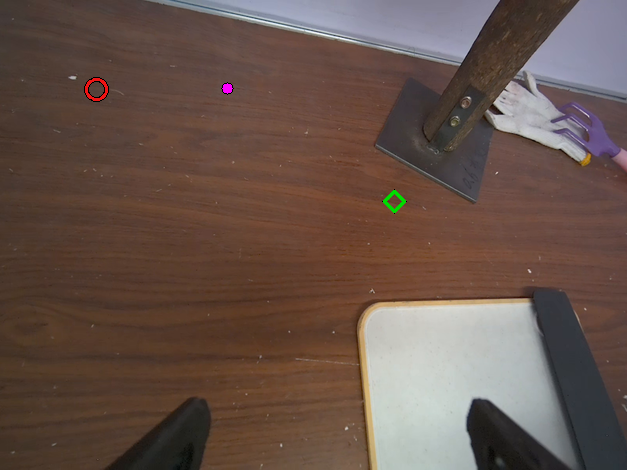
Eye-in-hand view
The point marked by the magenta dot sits 12.8 inches from the camera.
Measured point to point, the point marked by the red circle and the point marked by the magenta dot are 5.0 inches apart.
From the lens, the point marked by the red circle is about 11.8 inches away.
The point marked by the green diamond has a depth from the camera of 11.5 inches.
